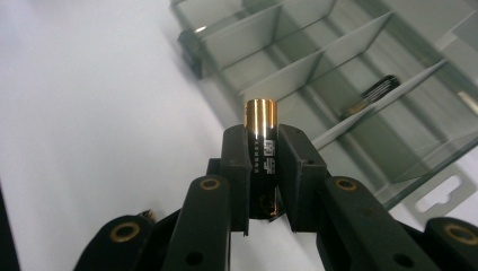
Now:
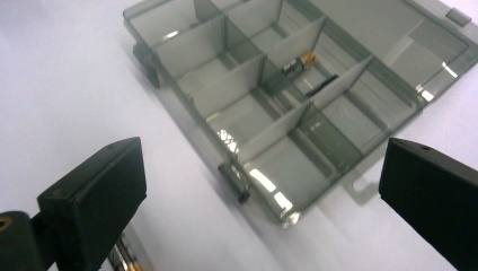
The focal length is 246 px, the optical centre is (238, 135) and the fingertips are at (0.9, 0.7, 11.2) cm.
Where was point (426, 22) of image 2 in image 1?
out of view
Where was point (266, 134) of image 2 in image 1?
[324, 138]
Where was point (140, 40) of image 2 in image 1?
[187, 27]
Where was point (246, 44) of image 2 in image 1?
[298, 38]
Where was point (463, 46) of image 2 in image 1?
out of view
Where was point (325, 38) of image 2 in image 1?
[382, 36]
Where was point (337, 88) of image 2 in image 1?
[398, 94]
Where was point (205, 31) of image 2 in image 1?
[257, 21]
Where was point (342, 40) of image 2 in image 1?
[407, 39]
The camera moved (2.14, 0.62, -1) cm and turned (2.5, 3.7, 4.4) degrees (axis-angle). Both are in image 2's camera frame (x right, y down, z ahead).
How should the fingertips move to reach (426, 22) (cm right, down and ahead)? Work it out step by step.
In image 1: out of view, so can't triangulate
Depth by eye ≈ 24.2 cm
Right of the camera ≈ 18.7 cm
Down from the camera ≈ -11.3 cm
Offset = (right, down, depth) − fingertips = (18.7, -11.3, 24.2) − (0.9, 0.7, 11.2) = (17.8, -12.0, 13.0) cm
Between the fingers? no
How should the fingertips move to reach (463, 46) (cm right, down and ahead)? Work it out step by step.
In image 1: out of view, so can't triangulate
Depth by eye ≈ 22.9 cm
Right of the camera ≈ 21.2 cm
Down from the camera ≈ -8.3 cm
Offset = (right, down, depth) − fingertips = (21.2, -8.3, 22.9) − (0.9, 0.7, 11.2) = (20.3, -9.0, 11.7) cm
Between the fingers? no
